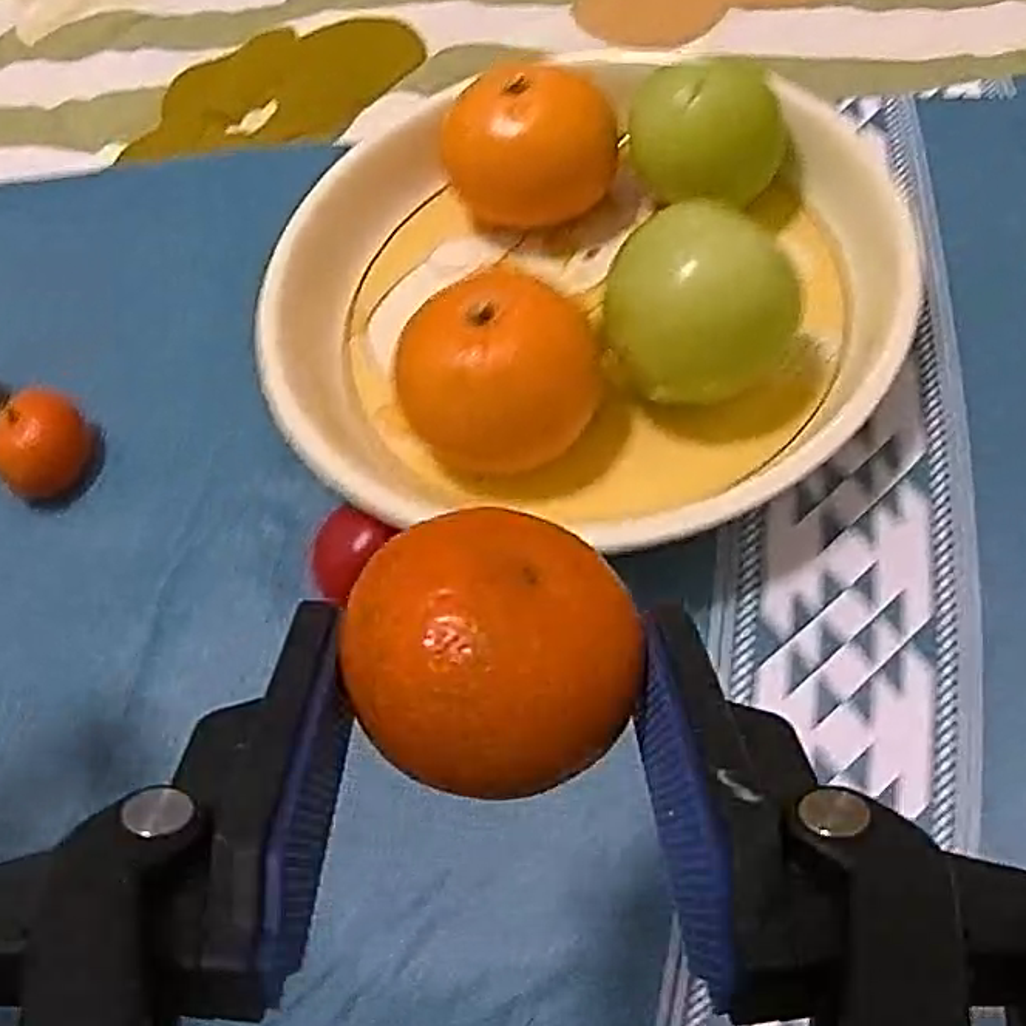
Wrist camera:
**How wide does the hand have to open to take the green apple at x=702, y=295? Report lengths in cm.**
Something like 5.1 centimeters.

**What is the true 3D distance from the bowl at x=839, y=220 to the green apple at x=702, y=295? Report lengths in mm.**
approx 83 millimeters

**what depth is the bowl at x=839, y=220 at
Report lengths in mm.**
Around 286 millimeters.

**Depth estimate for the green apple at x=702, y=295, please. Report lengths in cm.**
About 23.5 centimeters from the camera.

